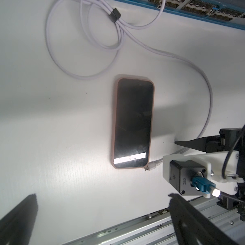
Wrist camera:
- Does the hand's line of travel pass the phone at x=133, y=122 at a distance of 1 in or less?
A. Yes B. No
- B
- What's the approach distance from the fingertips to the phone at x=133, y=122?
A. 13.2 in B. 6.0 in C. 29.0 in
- B
